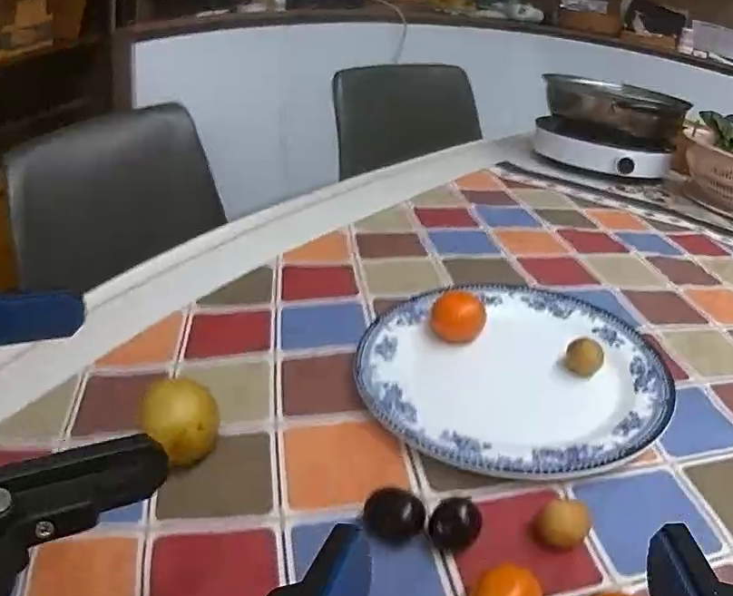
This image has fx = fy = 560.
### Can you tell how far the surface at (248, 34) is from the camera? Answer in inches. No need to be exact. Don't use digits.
Forty-four inches

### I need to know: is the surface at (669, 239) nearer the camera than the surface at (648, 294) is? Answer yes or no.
No

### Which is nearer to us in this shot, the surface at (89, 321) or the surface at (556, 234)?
The surface at (89, 321)

